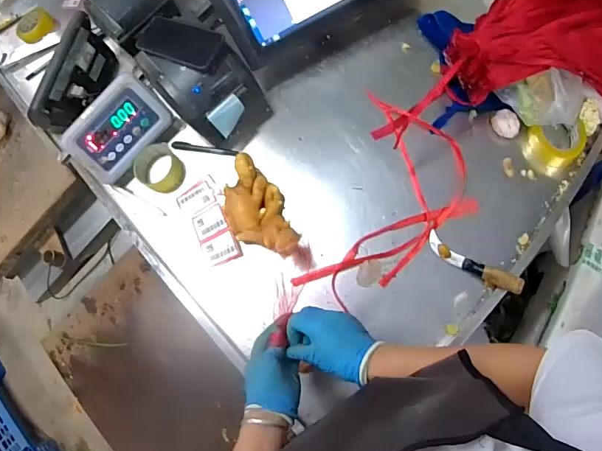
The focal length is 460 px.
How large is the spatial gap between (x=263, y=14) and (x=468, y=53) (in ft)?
1.176

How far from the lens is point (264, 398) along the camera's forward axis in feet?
1.700

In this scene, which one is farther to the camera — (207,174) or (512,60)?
(207,174)

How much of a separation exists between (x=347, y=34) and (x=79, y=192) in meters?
0.858

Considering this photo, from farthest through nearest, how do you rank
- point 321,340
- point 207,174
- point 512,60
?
point 207,174 → point 512,60 → point 321,340

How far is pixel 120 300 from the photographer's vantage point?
104.6cm

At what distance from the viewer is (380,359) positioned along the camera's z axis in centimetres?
52.3

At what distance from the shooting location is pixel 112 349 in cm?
101.3

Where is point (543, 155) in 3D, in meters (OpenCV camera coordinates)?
(0.454, -0.117, 0.741)

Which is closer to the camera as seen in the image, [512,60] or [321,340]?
[321,340]

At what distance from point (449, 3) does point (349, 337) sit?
2.473 feet

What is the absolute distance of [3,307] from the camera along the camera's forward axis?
5.679 feet

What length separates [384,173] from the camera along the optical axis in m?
0.785

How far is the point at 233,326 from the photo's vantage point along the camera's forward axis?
2.480ft

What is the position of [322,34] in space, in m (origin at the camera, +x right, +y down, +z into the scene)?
(0.056, -0.382, 0.867)

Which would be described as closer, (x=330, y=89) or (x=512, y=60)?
(x=512, y=60)

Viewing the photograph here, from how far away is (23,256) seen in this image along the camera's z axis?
1.179 meters

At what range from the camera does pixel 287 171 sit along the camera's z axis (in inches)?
32.43

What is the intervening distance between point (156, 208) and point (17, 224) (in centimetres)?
59.2

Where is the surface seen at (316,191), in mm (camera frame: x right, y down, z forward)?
(28, -59, 803)

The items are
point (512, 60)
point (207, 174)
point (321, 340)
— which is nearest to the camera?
point (321, 340)

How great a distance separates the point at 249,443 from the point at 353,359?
6.11 inches

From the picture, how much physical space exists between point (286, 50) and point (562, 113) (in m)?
0.553
